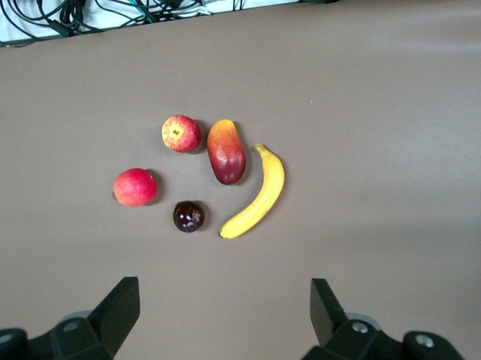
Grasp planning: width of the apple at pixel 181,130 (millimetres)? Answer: That'd be about 69 mm.
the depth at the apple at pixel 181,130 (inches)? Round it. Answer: About 21 in from the camera.
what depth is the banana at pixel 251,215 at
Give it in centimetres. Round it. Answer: Its depth is about 53 cm.
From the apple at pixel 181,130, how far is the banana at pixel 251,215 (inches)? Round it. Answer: Approximately 8 in.
